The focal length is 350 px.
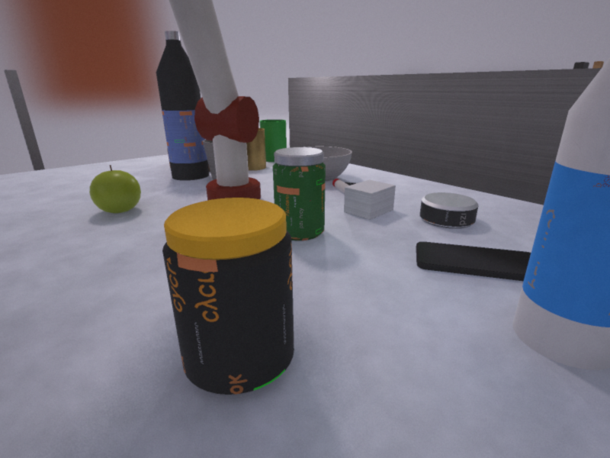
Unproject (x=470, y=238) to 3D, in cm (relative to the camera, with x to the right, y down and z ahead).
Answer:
(23.8, 1.4, 50.3)

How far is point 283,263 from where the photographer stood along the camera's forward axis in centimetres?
23.3

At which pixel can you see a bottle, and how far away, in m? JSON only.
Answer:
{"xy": [181, 111], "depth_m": 0.765}

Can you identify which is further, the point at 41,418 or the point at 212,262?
the point at 41,418

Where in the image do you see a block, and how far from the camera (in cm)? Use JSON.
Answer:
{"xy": [369, 198], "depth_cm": 56.3}

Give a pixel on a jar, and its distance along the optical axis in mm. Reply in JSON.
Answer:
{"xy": [300, 190], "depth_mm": 465}

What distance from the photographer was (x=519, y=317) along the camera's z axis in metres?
0.306

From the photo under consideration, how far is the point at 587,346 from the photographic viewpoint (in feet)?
0.868

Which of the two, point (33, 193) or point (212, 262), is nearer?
point (212, 262)

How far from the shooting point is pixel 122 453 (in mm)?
212

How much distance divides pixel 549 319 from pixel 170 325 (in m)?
0.320

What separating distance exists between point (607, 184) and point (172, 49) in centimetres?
78.0

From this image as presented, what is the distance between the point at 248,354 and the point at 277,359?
1.03 inches

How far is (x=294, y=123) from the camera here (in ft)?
4.551

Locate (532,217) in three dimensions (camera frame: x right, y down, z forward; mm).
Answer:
(377, -20, 582)

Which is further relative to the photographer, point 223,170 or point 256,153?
point 256,153

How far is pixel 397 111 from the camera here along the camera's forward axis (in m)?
1.014

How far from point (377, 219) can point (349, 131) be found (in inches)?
26.59

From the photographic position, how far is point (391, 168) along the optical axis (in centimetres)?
108.1

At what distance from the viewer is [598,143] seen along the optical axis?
0.226m
